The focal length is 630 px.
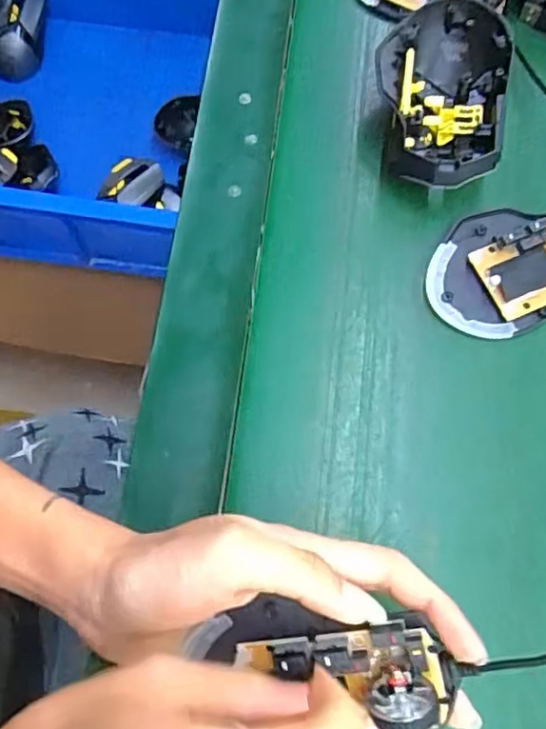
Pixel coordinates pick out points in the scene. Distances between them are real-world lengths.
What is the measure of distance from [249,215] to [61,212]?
11.91 inches

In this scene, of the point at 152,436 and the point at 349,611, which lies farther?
the point at 152,436

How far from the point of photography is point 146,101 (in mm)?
761

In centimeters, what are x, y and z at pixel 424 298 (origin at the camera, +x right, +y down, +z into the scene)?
(8.5, -3.7, 34.9)

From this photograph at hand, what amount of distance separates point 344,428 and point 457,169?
0.154 metres

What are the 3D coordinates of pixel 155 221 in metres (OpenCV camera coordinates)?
(-0.112, -0.137, 0.591)

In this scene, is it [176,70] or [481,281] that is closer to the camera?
[481,281]

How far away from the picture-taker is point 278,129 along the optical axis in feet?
1.285

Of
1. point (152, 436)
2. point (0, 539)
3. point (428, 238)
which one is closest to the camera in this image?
point (0, 539)

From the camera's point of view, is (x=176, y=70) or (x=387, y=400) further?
(x=176, y=70)

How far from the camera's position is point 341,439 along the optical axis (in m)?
0.330

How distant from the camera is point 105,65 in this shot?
818mm

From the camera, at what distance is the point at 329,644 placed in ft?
0.827

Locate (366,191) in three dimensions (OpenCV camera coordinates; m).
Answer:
(0.057, -0.105, 0.377)

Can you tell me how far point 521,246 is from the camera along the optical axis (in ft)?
1.147

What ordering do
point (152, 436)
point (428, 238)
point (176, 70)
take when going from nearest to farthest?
point (152, 436) → point (428, 238) → point (176, 70)

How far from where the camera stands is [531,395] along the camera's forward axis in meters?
0.340

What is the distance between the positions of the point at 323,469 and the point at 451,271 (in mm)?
134

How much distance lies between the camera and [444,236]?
14.21 inches

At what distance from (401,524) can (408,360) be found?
86mm

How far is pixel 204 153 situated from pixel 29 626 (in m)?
0.286

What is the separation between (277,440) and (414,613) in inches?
4.35

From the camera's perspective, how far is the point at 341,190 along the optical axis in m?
0.378
